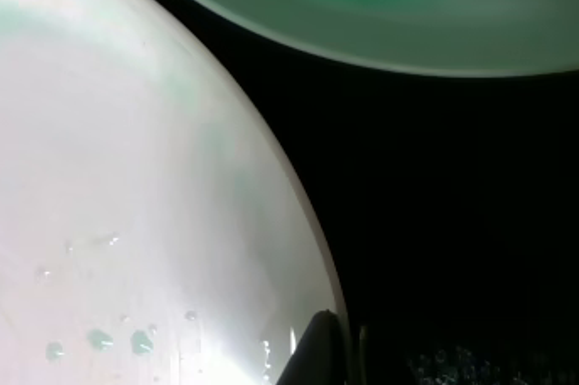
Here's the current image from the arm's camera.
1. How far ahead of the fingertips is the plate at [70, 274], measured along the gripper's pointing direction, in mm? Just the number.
23
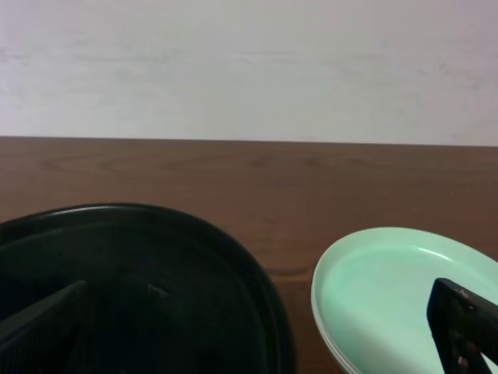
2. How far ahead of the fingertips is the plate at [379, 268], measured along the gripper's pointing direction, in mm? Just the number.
192
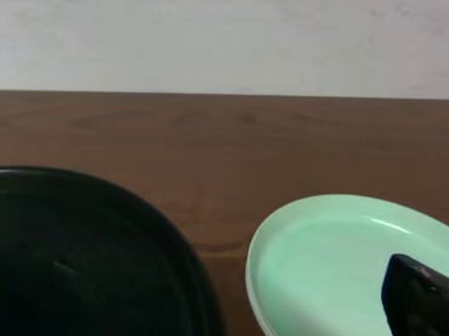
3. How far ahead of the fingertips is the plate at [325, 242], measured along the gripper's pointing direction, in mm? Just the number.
193
